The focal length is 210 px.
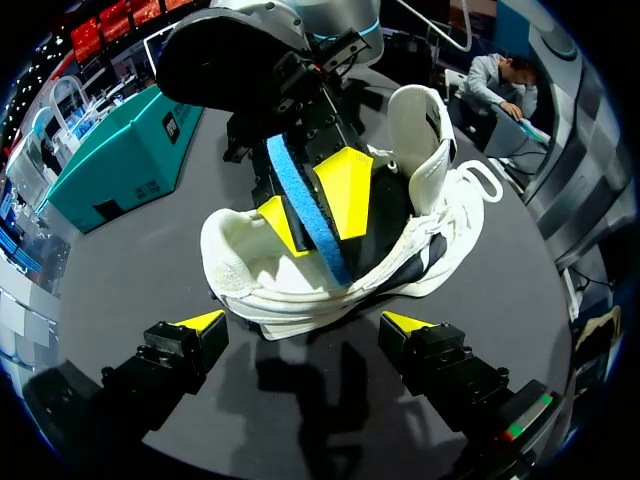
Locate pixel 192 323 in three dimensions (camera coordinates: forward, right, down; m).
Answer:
(0.082, -0.057, 0.039)

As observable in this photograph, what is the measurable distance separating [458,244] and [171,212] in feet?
1.186

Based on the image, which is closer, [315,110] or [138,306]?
[315,110]

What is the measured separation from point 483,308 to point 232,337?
27.2 centimetres

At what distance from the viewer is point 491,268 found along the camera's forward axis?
0.195 metres

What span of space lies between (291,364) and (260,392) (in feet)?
0.137

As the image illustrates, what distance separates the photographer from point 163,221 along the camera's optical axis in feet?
0.840

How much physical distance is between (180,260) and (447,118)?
28.3 cm

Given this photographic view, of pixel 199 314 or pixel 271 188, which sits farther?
pixel 199 314

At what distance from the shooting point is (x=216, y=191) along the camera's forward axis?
277mm

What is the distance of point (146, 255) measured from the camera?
0.227 metres

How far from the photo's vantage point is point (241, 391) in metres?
0.151

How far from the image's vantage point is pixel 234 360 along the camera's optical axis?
166mm

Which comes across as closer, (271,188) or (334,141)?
(334,141)

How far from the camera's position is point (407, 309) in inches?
7.27

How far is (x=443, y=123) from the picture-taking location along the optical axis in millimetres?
72

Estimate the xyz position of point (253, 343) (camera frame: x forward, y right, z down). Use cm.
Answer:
(17.6, -5.6, 9.7)

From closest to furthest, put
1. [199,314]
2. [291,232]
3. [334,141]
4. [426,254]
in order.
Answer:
[334,141], [291,232], [426,254], [199,314]

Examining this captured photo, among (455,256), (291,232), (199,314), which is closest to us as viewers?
(291,232)

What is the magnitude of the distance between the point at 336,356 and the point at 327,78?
21.1cm

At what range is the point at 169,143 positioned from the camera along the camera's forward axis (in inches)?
10.76

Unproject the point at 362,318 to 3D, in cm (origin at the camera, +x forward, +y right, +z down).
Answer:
(18.5, 4.6, 7.4)

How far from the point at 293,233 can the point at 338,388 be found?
144 millimetres
